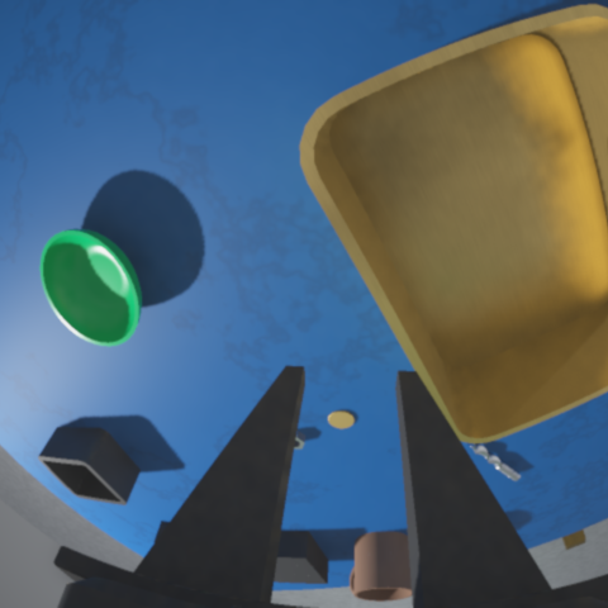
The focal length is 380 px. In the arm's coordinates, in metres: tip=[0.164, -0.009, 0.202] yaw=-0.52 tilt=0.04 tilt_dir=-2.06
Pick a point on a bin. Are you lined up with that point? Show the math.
Bin: at (509, 214)
Spot straight below the gripper: (355, 261)
Error right in the image ≈ 0.090 m
Error up in the image ≈ 0.039 m
Image right, in the arm's axes = (cos(yaw), sin(yaw)) = (cos(-0.52), sin(-0.52)) = (0.868, -0.497)
Image up, in the arm's axes = (-sin(yaw), cos(yaw)) = (0.497, 0.868)
Move = error right × image right + error up × image up = 0.090 × (0.868, -0.497) + 0.039 × (0.497, 0.868) = (0.098, -0.011) m
New position = tip + move = (0.164, -0.009) + (0.098, -0.011) = (0.262, -0.020) m
Length of the move = √(0.098² + (-0.011)²) = 0.099 m
Lined up (within 0.02 m)? 0.099 ≥ 0.02, so no
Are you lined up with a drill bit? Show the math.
Drill bit: at (495, 461)
Spot straight below the gripper: (355, 261)
Error right in the image ≈ 0.143 m
Error up in the image ≈ -0.197 m
Image right, in the arm's axes = (cos(yaw), sin(yaw)) = (cos(-0.52), sin(-0.52)) = (0.868, -0.497)
Image up, in the arm's axes = (-sin(yaw), cos(yaw)) = (0.497, 0.868)
Move = error right × image right + error up × image up = 0.143 × (0.868, -0.497) + (-0.197) × (0.497, 0.868) = (0.026, -0.242) m
New position = tip + move = (0.164, -0.009) + (0.026, -0.242) = (0.190, -0.251) m
Length of the move = √(0.026² + (-0.242)²) = 0.243 m
Lined up (within 0.02 m)? 0.243 ≥ 0.02, so no
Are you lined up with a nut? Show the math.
Nut: at (299, 440)
Spot straight below the gripper: (355, 261)
Error right in the image ≈ -0.042 m
Error up in the image ≈ -0.164 m
Image right, in the arm's axes = (cos(yaw), sin(yaw)) = (cos(-0.52), sin(-0.52)) = (0.868, -0.497)
Image up, in the arm's axes = (-sin(yaw), cos(yaw)) = (0.497, 0.868)
Move = error right × image right + error up × image up = -0.042 × (0.868, -0.497) + (-0.164) × (0.497, 0.868) = (-0.118, -0.121) m
New position = tip + move = (0.164, -0.009) + (-0.118, -0.121) = (0.046, -0.130) m
Length of the move = √((-0.118)² + (-0.121)²) = 0.169 m
Lined up (within 0.02 m)? 0.169 ≥ 0.02, so no
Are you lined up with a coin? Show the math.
Coin: at (341, 419)
Spot straight below the gripper: (355, 261)
Error right in the image ≈ -0.007 m
Error up in the image ≈ -0.141 m
Image right, in the arm's axes = (cos(yaw), sin(yaw)) = (cos(-0.52), sin(-0.52)) = (0.868, -0.497)
Image up, in the arm's axes = (-sin(yaw), cos(yaw)) = (0.497, 0.868)
Move = error right × image right + error up × image up = -0.007 × (0.868, -0.497) + (-0.141) × (0.497, 0.868) = (-0.076, -0.119) m
New position = tip + move = (0.164, -0.009) + (-0.076, -0.119) = (0.088, -0.128) m
Length of the move = √((-0.076)² + (-0.119)²) = 0.141 m
Lined up (within 0.02 m)? 0.141 ≥ 0.02, so no
